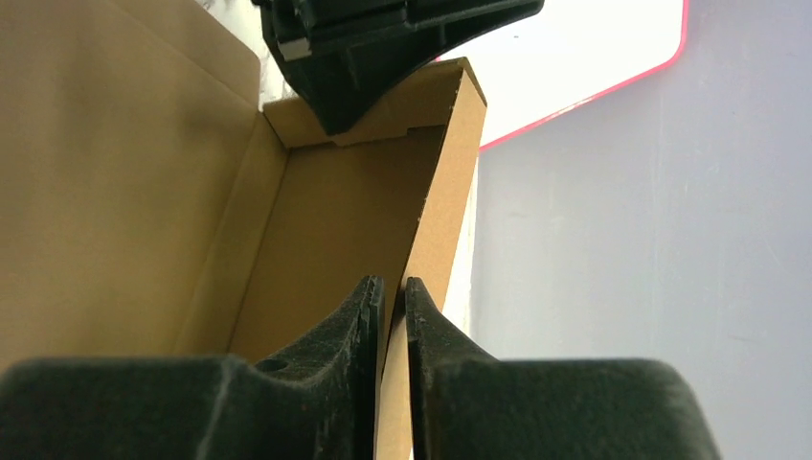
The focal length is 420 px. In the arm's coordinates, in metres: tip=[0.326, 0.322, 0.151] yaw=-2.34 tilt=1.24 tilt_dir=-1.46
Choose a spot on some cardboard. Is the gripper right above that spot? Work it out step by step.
Cardboard: pixel (201, 220)
Going straight down, the gripper lands at: (181, 265)
Error right in the picture ≈ 0.012 m
Error up in the picture ≈ 0.022 m
Picture right, in the arm's axes = (cos(yaw), sin(yaw)) = (cos(-2.34), sin(-2.34)) = (-0.696, -0.718)
Picture up, in the arm's axes = (-sin(yaw), cos(yaw)) = (0.718, -0.696)
Move = error right × picture right + error up × picture up = 0.012 × (-0.696, -0.718) + 0.022 × (0.718, -0.696) = (0.007, -0.024) m
New position = tip + move = (0.326, 0.322) + (0.007, -0.024) = (0.333, 0.298) m
Length of the move = √(0.007² + (-0.024)²) = 0.025 m
Lined up (within 0.02 m)? 0.025 ≥ 0.02, so no
